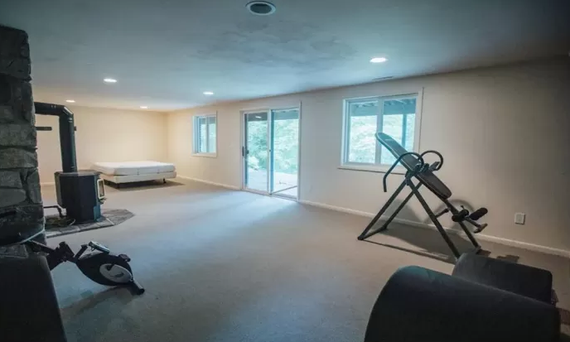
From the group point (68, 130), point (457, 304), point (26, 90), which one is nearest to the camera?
point (457, 304)

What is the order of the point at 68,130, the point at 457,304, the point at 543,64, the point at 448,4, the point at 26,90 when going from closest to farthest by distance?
the point at 457,304 → the point at 448,4 → the point at 26,90 → the point at 543,64 → the point at 68,130

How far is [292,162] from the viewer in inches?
247

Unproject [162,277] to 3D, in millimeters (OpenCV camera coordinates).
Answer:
(-1078, 941, 2534)

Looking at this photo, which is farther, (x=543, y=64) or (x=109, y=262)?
(x=543, y=64)

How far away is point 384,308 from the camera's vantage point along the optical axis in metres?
1.26

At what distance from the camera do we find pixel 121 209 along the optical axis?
4.93m

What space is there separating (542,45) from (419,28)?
52.0 inches

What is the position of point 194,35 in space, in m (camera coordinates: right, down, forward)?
(-0.75, -1.12, 2.37)

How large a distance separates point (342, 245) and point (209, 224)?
74.1 inches

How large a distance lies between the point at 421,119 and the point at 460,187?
1.01m

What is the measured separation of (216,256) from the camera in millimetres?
3025

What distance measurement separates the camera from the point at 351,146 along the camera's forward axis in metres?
4.88

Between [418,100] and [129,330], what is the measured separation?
405cm

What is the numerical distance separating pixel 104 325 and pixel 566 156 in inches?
174

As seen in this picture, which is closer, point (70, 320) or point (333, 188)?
point (70, 320)

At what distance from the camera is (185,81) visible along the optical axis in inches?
169

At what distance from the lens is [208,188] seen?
6.98 metres

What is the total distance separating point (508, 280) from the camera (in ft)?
5.92

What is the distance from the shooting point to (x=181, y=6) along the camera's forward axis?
6.08 feet

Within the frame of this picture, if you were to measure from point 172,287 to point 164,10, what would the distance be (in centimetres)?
209

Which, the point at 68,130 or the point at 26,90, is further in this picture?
the point at 68,130

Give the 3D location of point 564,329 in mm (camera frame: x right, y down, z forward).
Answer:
(1849, 1053, 1971)
